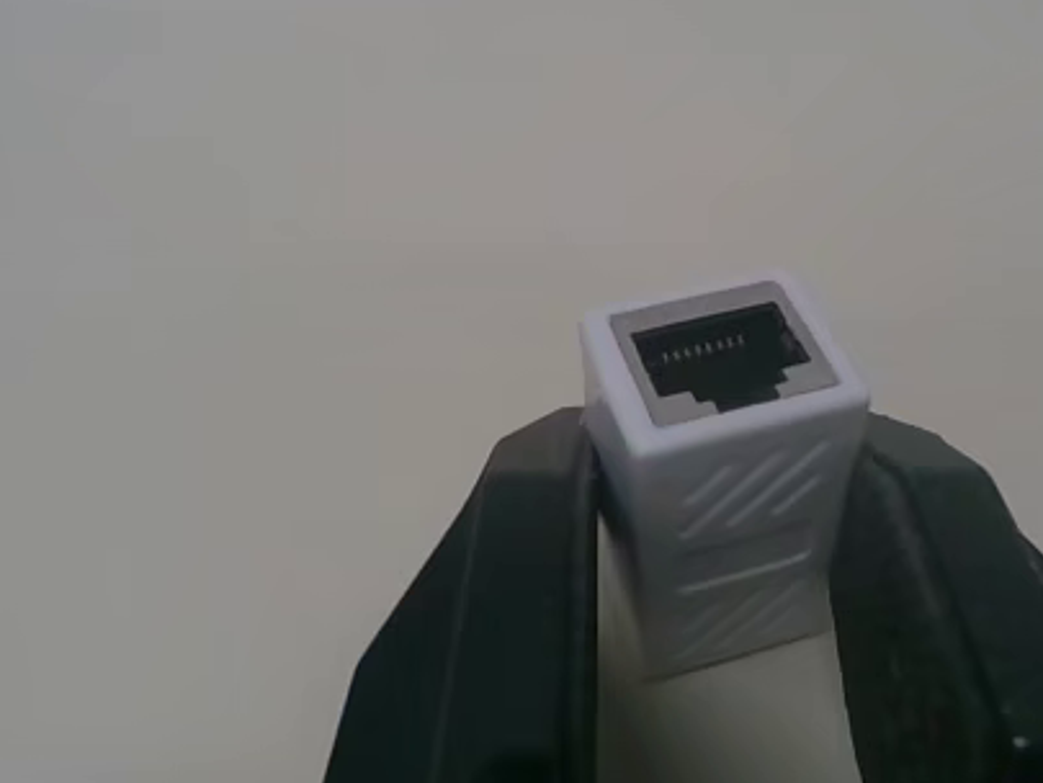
**Any idea how wide the coupler at pixel (727,436) is?**
around 2.1 cm

